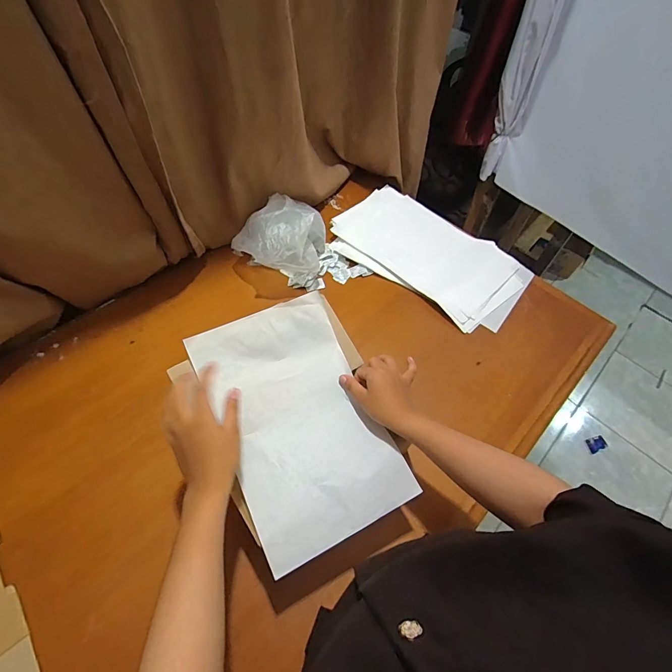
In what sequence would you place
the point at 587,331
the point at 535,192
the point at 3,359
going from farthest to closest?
the point at 535,192 > the point at 587,331 > the point at 3,359

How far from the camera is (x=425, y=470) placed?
23.50 inches

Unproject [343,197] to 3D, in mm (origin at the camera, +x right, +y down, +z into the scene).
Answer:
(20, -370, 984)

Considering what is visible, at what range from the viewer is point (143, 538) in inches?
21.98

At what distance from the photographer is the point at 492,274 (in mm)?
844

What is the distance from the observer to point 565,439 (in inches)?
56.49

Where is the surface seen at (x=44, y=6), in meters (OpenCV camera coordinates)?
(-0.314, -0.354, 0.396)

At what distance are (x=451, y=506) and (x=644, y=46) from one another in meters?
0.99

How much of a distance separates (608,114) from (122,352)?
1.27 m

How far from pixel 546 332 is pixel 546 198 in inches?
29.44

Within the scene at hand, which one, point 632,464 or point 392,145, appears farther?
point 632,464

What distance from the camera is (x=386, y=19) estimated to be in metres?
0.66

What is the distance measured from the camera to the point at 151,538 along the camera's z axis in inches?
22.14

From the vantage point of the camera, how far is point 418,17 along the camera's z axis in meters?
0.69

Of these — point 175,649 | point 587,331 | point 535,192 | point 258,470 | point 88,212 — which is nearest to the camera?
point 175,649

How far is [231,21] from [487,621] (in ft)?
2.37

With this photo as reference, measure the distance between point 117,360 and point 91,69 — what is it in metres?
0.45

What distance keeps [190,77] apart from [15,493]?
2.223ft

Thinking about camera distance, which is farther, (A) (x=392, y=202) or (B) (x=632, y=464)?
(B) (x=632, y=464)

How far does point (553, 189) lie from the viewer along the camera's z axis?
1240 mm

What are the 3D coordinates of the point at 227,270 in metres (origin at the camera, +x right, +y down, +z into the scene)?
(-0.242, -0.145, 0.819)

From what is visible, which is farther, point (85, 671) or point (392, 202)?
point (392, 202)

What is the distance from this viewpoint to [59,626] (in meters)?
0.48
